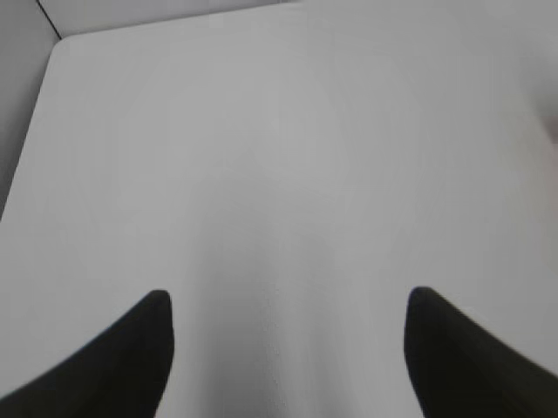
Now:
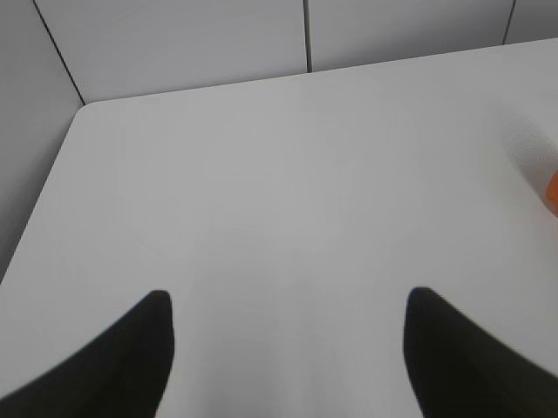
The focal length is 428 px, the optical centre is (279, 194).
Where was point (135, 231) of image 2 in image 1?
[127, 197]
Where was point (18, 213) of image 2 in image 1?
[1, 174]
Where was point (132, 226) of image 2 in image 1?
[124, 192]
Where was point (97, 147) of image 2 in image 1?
[78, 95]
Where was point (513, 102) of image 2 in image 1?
[540, 41]
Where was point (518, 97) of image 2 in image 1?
[545, 35]
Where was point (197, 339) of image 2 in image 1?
[198, 319]
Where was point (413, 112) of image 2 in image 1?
[428, 53]
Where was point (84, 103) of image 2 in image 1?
[60, 36]
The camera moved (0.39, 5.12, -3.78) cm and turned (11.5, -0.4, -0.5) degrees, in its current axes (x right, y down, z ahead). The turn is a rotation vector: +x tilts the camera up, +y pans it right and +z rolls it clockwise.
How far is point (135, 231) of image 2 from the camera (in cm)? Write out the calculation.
Match in image 1: (127, 197)
Lens distortion: small
With the camera's turn undone = (127, 197) rotated by (-11.5, 0.4, 0.5) degrees = (127, 283)
Parallax in y = 283 − 231 = 52 px
Pixels from centre = 283 − 194 = 89 px
Depth = (focal length × move down − pixels from centre × move ahead) / parallax = (428 × 5.12 − 89 × (-3.78)) / 52 = (2191.36 − (-336.42)) / 52 = 2527.78 / 52 = 48.6 cm
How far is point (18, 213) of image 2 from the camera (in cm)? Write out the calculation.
Match in image 1: (1, 174)
Lens distortion: small
With the camera's turn undone = (1, 174) rotated by (-11.5, 0.4, 0.5) degrees = (2, 258)
Parallax in y = 258 − 213 = 45 px
Pixels from centre = 258 − 194 = 64 px
Depth = (focal length × move down − pixels from centre × move ahead) / parallax = (428 × 5.12 − 64 × (-3.78)) / 45 = (2191.36 − (-241.92)) / 45 = 2433.28 / 45 = 54.1 cm
